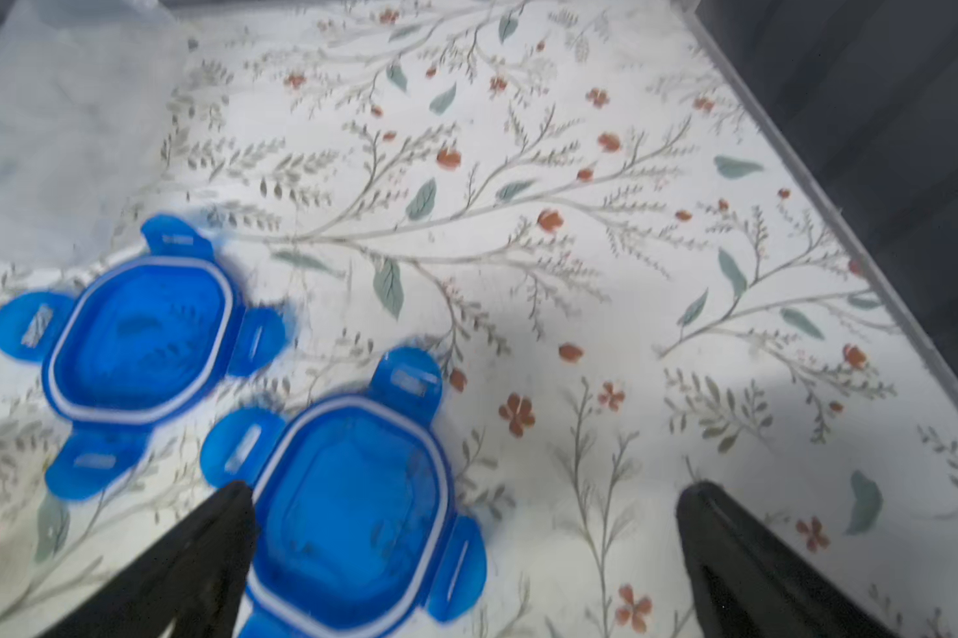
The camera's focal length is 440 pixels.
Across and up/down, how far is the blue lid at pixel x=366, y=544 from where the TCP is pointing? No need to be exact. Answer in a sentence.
That's 0.05 m to the left and 0.09 m down.
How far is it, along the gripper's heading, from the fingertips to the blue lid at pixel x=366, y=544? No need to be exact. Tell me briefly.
Looks like 0.05 m.
